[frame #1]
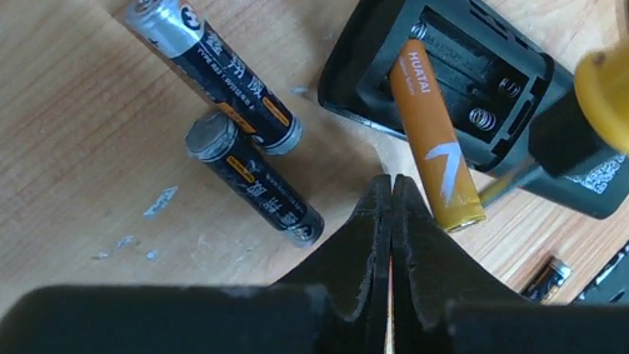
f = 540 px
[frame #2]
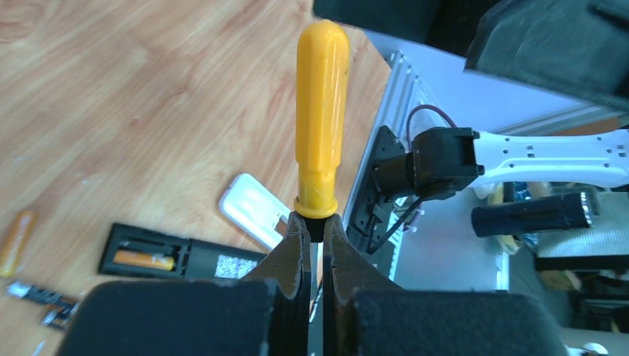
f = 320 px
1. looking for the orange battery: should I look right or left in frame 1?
Right
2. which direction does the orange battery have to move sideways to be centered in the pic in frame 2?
Right
